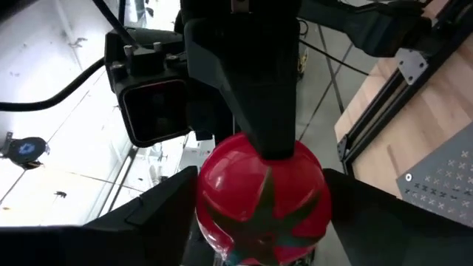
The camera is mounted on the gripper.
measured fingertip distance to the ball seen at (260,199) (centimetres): 2.9
